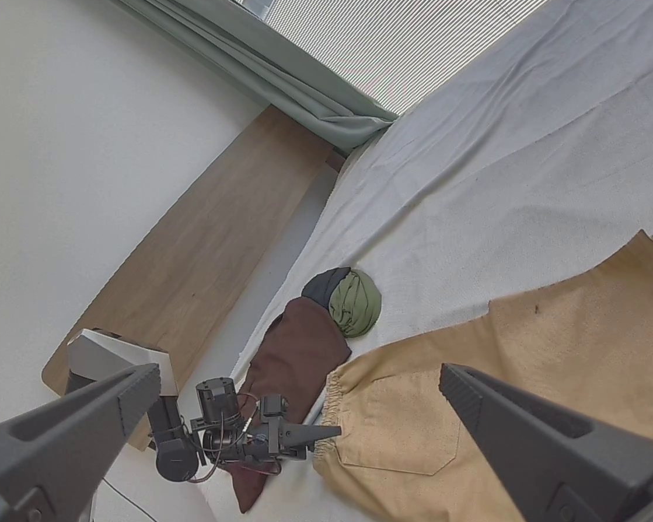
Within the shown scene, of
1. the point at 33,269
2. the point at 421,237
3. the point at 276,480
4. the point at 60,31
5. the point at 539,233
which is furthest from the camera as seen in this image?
the point at 60,31

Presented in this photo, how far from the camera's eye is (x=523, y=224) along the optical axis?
378 millimetres

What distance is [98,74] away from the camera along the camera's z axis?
0.94 m

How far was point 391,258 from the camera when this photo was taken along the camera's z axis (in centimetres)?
62.3

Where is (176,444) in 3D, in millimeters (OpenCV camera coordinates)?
(-195, 255, 353)

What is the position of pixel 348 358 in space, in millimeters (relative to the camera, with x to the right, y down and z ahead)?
(41, 176, 544)

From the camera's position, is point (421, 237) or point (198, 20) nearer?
point (421, 237)

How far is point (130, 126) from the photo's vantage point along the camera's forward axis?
99.1 centimetres

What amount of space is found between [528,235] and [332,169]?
3.906 ft

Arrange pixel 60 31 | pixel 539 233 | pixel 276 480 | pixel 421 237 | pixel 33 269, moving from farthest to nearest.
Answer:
pixel 60 31, pixel 33 269, pixel 421 237, pixel 276 480, pixel 539 233

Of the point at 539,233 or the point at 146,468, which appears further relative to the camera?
the point at 146,468

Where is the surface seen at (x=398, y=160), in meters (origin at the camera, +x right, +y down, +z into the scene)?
(0.231, -0.311, 0.913)

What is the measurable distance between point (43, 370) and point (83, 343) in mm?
690

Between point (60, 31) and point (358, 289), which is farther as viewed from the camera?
point (60, 31)

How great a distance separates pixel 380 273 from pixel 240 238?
659 mm

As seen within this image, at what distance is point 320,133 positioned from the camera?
132.0 cm

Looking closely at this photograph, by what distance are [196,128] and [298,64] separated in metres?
0.53

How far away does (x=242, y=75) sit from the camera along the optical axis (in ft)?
3.87

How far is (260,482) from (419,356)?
0.36 metres

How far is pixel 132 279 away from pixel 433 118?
111.1 centimetres

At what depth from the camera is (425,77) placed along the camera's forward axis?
3.547 ft

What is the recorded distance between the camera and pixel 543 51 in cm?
52.9

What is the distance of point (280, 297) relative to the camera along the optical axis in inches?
38.20
